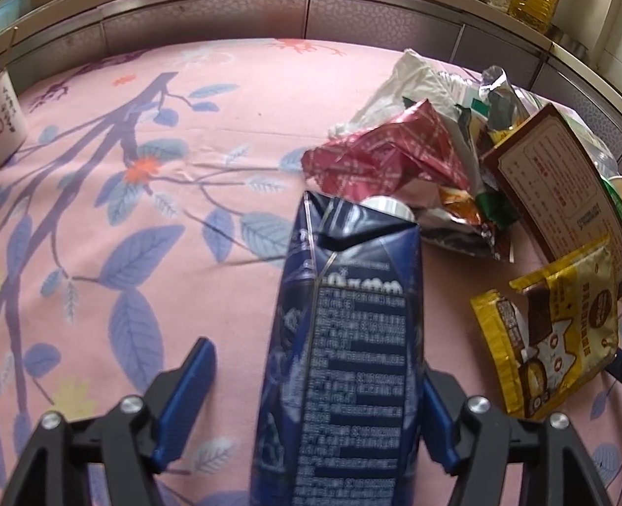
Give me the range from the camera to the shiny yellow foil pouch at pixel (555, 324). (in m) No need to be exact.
The shiny yellow foil pouch at pixel (555, 324) sits about 0.11 m away.
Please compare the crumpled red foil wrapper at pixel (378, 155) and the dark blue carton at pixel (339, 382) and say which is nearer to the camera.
That's the dark blue carton.
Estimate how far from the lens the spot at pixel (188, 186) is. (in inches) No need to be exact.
7 in or so.
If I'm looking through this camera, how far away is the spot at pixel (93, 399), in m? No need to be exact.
0.10 m, roughly.
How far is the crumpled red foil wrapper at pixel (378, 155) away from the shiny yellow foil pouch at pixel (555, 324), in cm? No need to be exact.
It comes to 12 cm.
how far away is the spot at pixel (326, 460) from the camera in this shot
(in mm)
61 mm or so.
